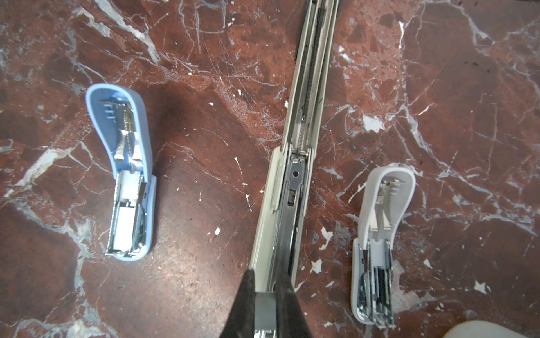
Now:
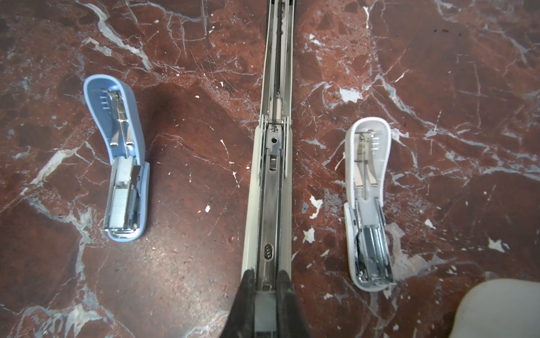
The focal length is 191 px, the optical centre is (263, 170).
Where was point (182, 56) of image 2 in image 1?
[195, 51]
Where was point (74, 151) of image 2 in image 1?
[67, 152]
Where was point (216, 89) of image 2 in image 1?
[233, 98]
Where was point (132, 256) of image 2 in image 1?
[136, 274]
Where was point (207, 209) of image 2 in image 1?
[216, 232]
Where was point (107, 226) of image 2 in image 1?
[111, 248]
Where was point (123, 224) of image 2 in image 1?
[128, 246]
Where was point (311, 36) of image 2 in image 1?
[341, 49]
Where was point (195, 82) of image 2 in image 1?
[209, 85]
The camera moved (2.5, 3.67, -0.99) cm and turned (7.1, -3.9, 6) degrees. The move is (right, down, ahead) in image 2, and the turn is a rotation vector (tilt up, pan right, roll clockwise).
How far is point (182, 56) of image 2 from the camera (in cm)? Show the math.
Match in image 1: (195, 51)
Lens distortion: small, but non-square pixels can throw off triangulation
Estimated depth ≈ 18.9 cm
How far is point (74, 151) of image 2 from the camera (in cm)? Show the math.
Match in image 1: (67, 152)
Lens distortion: small
Corrected for the turn = (67, 152) rotated by (-7.1, 3.9, -6) degrees = (92, 195)
Parallax in y = 195 - 151 = 44 px
Pixels from centre = 195 - 170 = 25 px
Depth = (focal length * move down - pixels from centre * move ahead) / parallax = (191 * 3.67 - 25 * (-0.99)) / 44 = (700.97 - (-24.75)) / 44 = 725.72 / 44 = 16.5 cm
